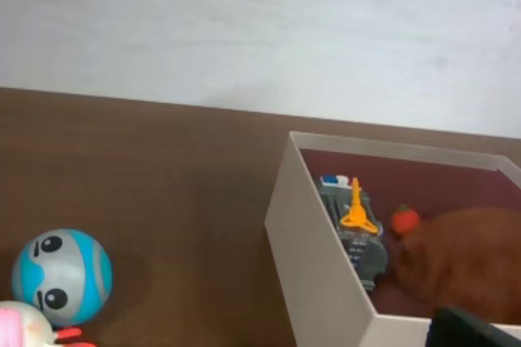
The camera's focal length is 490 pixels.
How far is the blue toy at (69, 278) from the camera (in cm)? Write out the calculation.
Real size ≈ 5.5 cm
Opposite edges: (25, 247), (103, 302)
Size in the image = √((103 - 25)² + (302 - 247)²) = 95 px
Distance = focal length × real size / size in the image = 490 × 5.5 / 95 = 28.4 cm
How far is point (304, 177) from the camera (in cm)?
33.8
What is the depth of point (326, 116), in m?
0.669
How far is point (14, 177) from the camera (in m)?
0.433
